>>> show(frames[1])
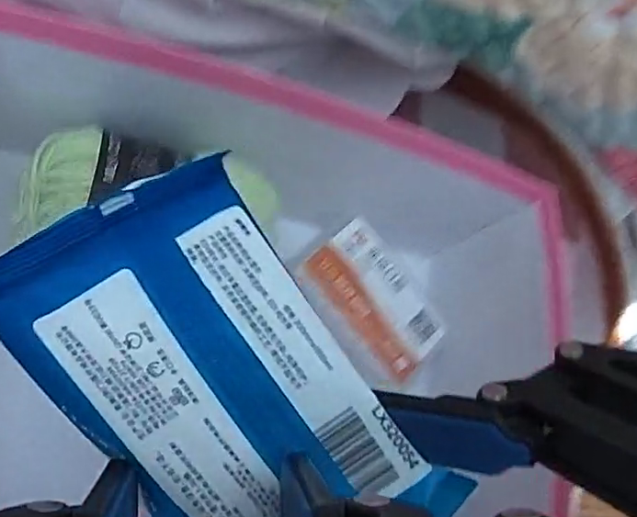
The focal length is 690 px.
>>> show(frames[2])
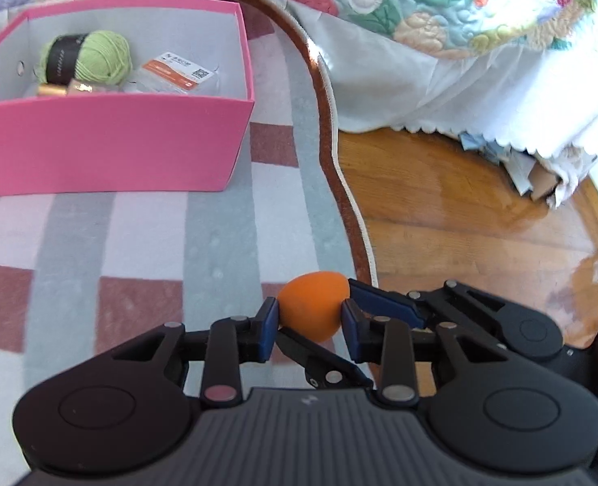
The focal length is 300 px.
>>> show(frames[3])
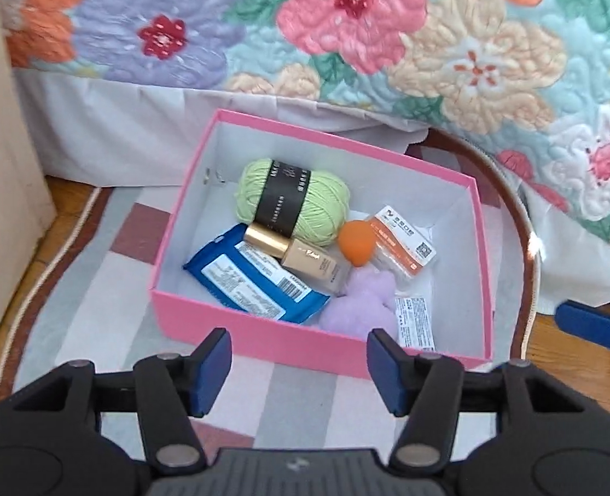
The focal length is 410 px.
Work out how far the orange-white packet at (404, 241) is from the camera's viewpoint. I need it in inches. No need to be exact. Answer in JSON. {"estimate_in": 18}
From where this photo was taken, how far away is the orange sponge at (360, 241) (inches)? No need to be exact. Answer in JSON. {"estimate_in": 17}
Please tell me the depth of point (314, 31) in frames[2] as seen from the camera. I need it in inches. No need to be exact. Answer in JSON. {"estimate_in": 12}
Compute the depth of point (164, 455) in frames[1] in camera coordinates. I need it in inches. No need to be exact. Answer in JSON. {"estimate_in": 6}
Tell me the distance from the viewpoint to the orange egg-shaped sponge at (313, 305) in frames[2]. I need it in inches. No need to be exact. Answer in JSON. {"estimate_in": 6}
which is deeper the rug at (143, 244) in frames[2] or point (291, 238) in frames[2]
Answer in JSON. {"estimate": "point (291, 238) in frames[2]"}
